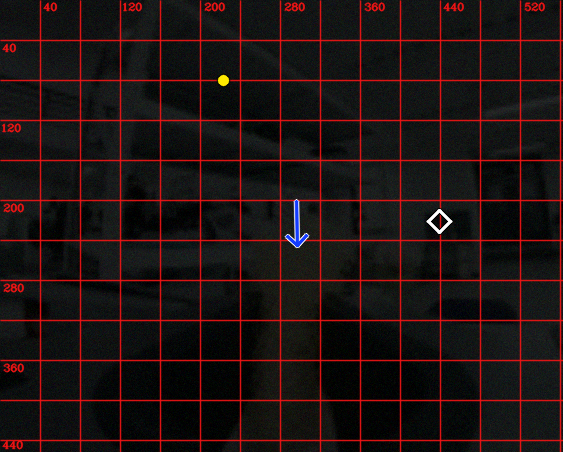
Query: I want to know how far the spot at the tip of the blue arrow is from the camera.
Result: 0.11m.
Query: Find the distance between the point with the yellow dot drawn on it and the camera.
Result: 1.34m.
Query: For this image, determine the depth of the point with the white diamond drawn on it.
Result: 4.84m.
